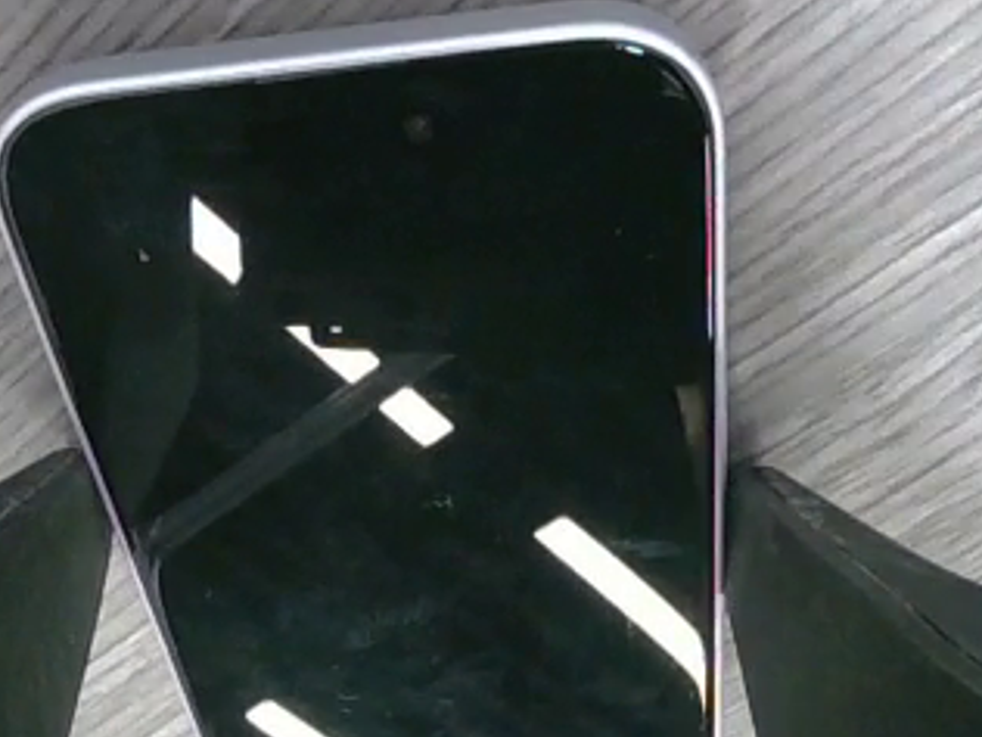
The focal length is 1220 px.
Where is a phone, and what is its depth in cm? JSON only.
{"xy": [374, 290], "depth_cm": 12.3}
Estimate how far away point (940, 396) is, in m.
0.142
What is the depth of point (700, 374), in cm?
12.8
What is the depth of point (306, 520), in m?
0.141
